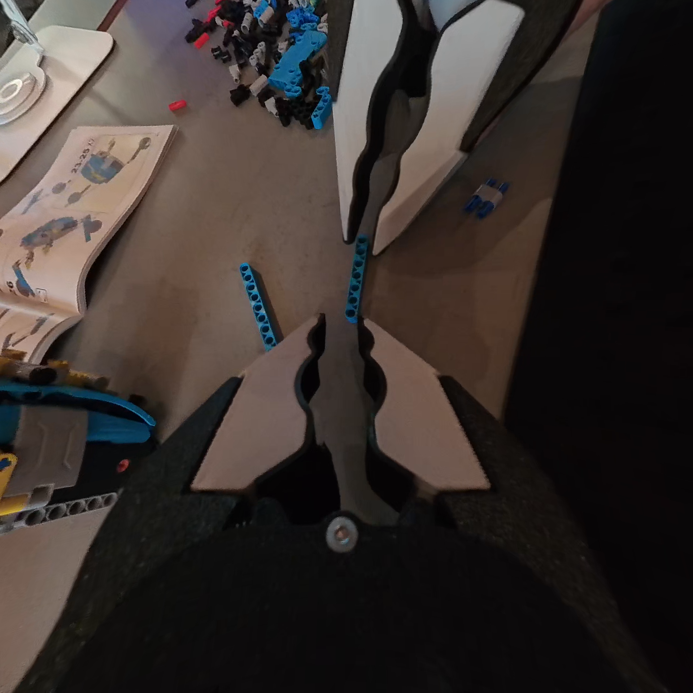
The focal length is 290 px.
From where the picture was taken, the spot at pixel x=16, y=435 is about 11.3 cm away.
The front-to-back separation from the spot at pixel x=92, y=439 back to the instruction booklet @ x=81, y=210 is 10.5 cm.
The spot at pixel x=332, y=286 is more remote from the camera than the spot at pixel x=290, y=354 by 8.0 cm.
